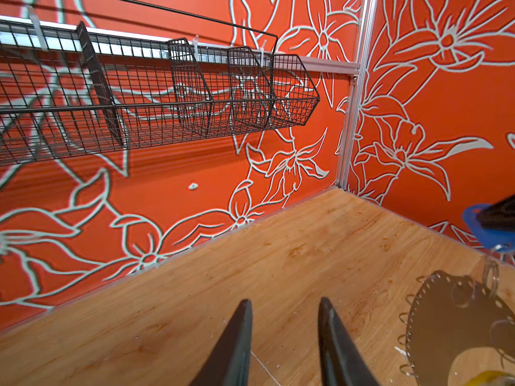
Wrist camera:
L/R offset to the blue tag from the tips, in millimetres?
Right: 141 millimetres
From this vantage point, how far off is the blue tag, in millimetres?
Approx. 147 millimetres
